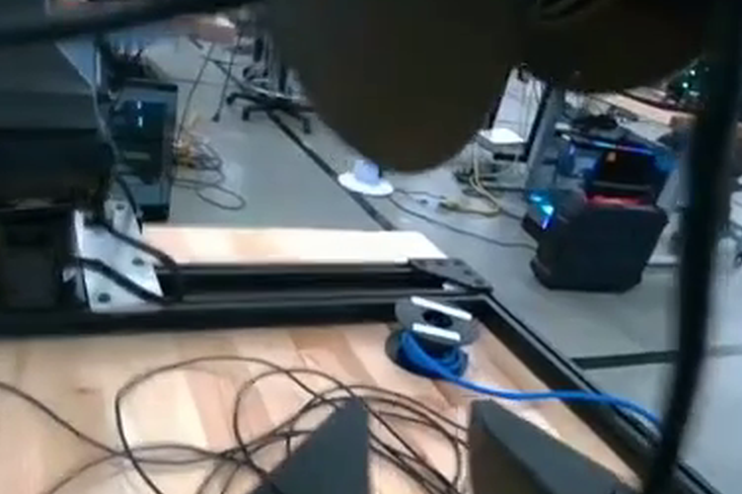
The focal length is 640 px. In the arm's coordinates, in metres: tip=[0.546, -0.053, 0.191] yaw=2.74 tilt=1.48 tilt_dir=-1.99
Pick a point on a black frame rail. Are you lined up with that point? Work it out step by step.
Black frame rail: pixel (225, 285)
Where the gripper would land if it went straight down: below the picture
Offset right in the picture ≈ -0.095 m
Offset up in the picture ≈ 0.383 m
Picture right, in the arm's axes = (cos(yaw), sin(yaw)) = (cos(2.74), sin(2.74)) = (-0.920, 0.391)
Picture up, in the arm's axes = (-sin(yaw), cos(yaw)) = (-0.391, -0.920)
Move = offset right · picture right + offset up · picture up = -0.095 · (-0.920, 0.391) + 0.383 · (-0.391, -0.920) = (-0.062, -0.390) m
New position = tip + move = (0.546, -0.053) + (-0.062, -0.390) = (0.484, -0.443) m
Distance to move = √((-0.062)² + (-0.390)²) = 0.395 m
Lined up (within 0.02 m)? 0.395 ≥ 0.02, so no
